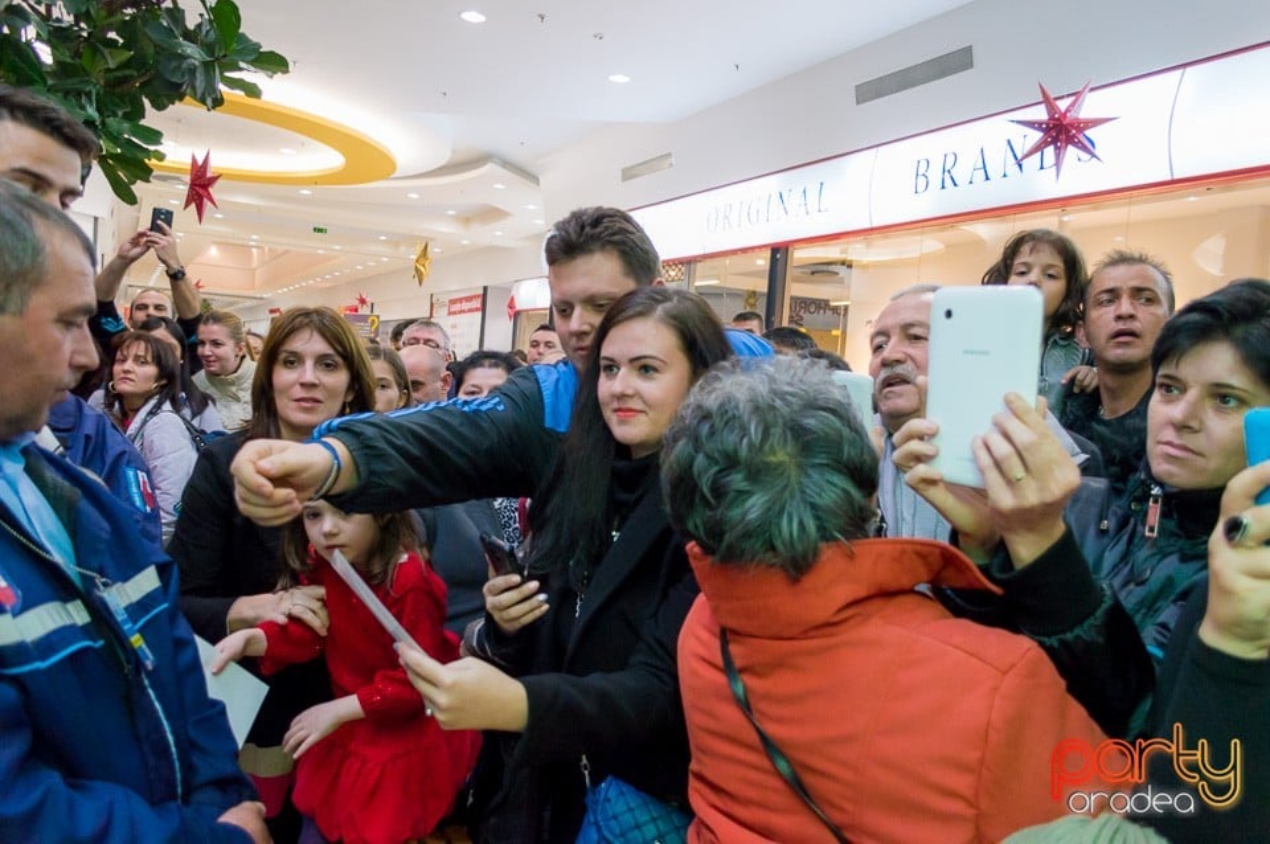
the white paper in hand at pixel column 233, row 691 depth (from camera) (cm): 150.1
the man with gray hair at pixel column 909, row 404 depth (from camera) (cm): 181.0
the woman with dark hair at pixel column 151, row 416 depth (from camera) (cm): 264.9
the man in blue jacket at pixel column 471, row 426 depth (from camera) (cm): 160.3
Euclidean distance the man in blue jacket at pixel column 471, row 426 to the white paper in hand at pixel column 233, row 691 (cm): 55.6
